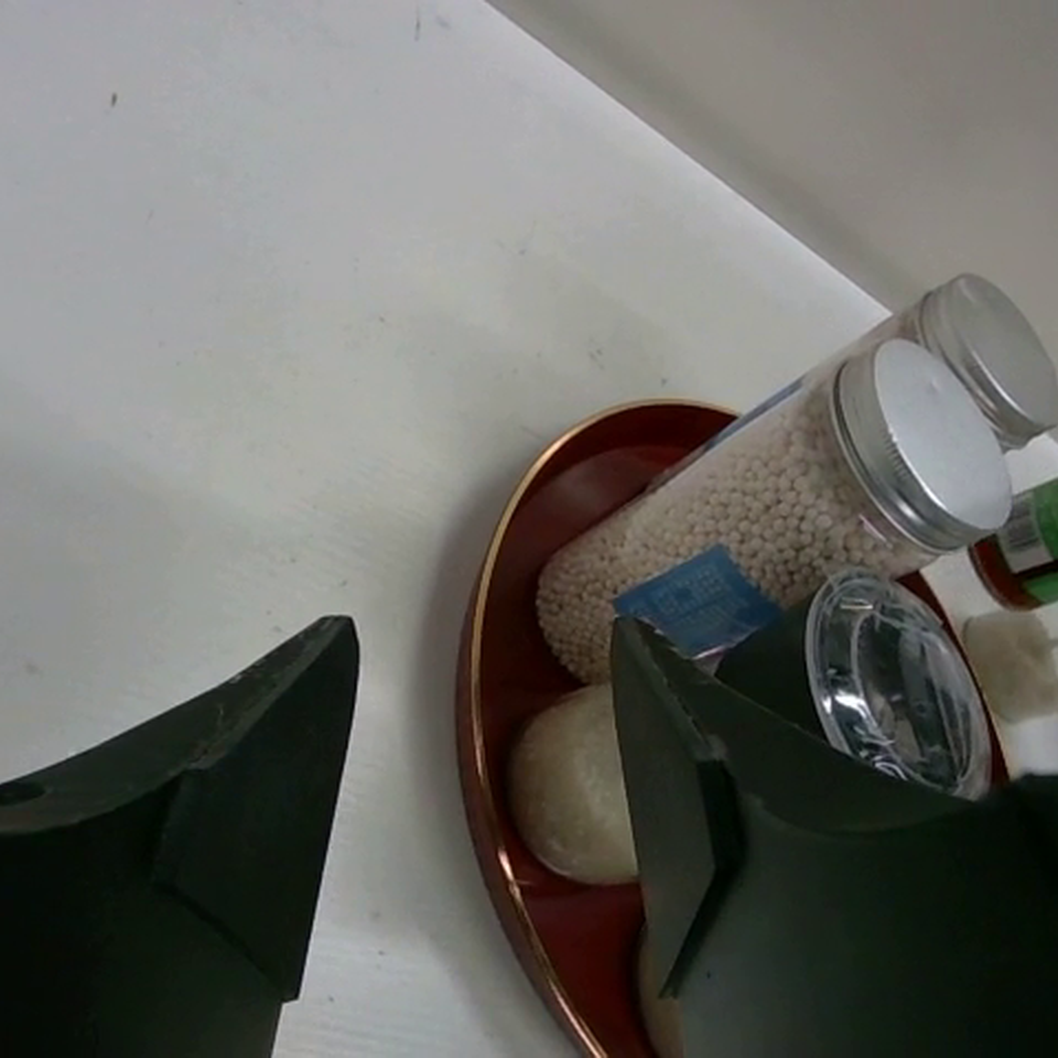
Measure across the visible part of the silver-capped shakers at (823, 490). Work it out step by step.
Physical size ≈ 15.3 cm
Endpoints: (542, 625), (982, 415)
Size in the image = √((982 − 542)² + (625 − 415)²) = 488 px
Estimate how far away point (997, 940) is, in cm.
3.9
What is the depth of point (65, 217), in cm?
28.0
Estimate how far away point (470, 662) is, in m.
0.266
